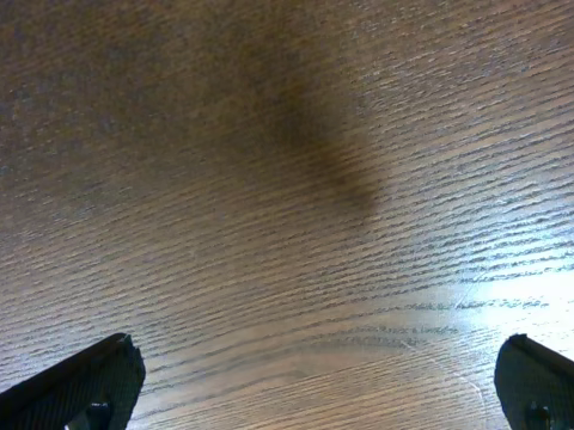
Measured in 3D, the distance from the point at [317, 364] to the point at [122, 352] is 3.3 in.
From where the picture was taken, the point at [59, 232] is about 5.8 in away.
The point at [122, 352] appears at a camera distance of 3.7 in.
